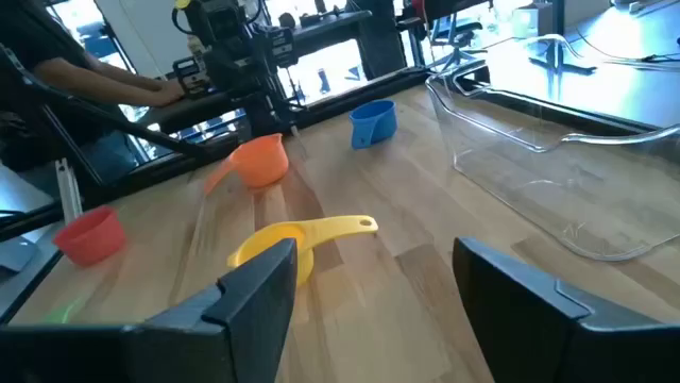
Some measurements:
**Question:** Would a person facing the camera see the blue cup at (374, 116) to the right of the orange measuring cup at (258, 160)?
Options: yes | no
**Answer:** no

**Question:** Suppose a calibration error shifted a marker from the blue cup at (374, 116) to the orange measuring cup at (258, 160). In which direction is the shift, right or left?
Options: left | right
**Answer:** left

